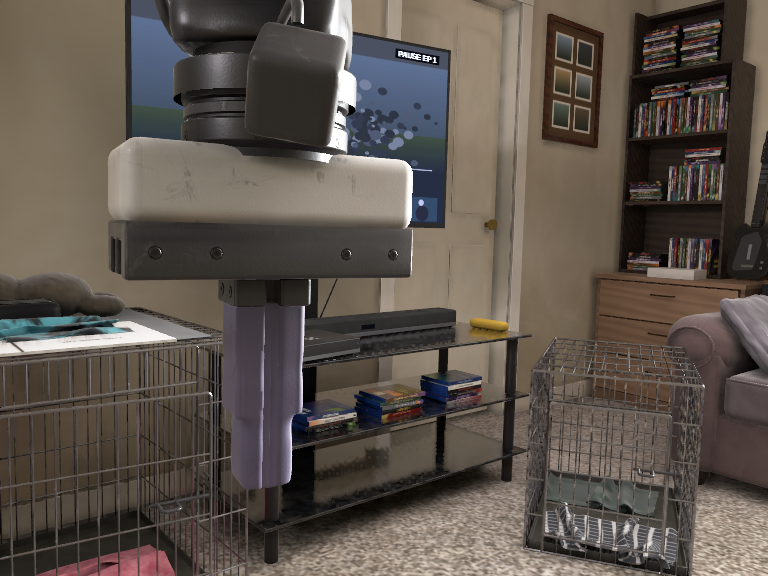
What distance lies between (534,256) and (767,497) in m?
1.493

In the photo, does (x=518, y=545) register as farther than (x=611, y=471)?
No

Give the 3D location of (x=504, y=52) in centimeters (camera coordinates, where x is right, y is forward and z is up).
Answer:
(58.6, 323.9, 114.5)

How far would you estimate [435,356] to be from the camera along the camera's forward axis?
3.134m

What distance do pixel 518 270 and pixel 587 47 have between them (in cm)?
127.3

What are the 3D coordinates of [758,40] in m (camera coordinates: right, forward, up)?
(1.972, 3.509, 1.304)

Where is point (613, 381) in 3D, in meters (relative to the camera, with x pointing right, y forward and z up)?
(1.261, 3.659, -0.514)

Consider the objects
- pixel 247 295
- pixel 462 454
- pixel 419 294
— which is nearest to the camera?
pixel 247 295

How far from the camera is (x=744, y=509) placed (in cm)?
226.5

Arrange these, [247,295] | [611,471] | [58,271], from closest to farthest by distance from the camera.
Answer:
[247,295]
[58,271]
[611,471]

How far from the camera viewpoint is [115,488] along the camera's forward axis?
2024 millimetres

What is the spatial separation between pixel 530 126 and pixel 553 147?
0.212 metres

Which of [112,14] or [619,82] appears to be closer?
[112,14]

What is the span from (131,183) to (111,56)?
204.0 cm

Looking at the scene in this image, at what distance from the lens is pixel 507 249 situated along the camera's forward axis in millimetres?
3271

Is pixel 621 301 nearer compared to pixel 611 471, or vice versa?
pixel 611 471

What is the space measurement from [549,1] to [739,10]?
1053 millimetres

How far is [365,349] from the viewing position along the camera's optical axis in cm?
203.6

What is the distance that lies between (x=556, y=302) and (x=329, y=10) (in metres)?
3.456

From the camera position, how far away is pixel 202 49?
24.0cm

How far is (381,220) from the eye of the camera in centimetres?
26.4

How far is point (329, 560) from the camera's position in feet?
6.056

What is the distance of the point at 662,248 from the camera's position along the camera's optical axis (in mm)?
3932
